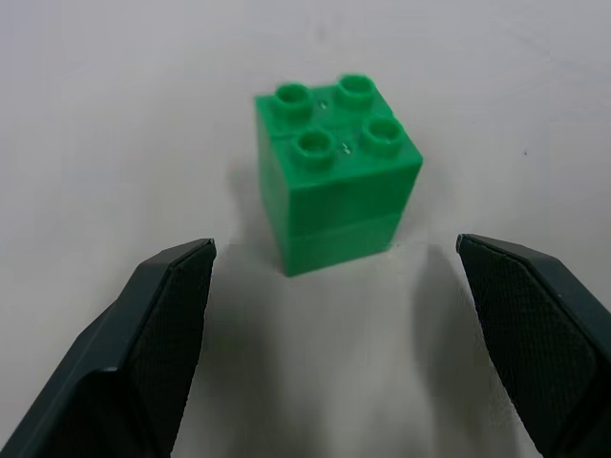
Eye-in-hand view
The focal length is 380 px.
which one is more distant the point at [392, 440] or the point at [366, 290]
That's the point at [366, 290].
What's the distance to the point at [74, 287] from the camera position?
About 9.8 centimetres from the camera.
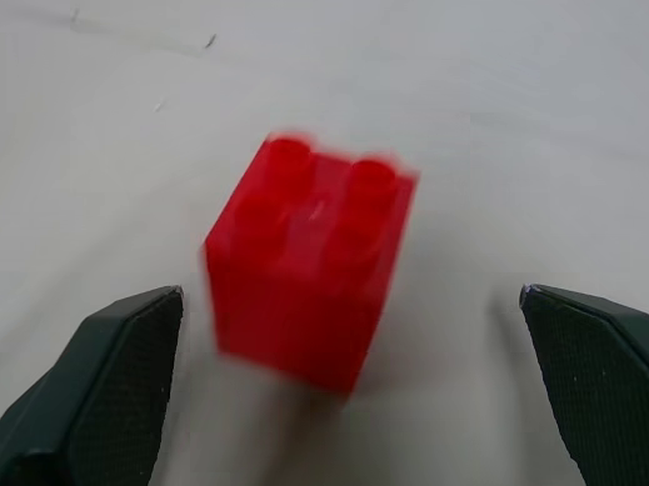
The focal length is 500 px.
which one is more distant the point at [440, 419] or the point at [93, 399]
That's the point at [440, 419].
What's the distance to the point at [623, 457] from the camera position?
About 7.0 centimetres from the camera.
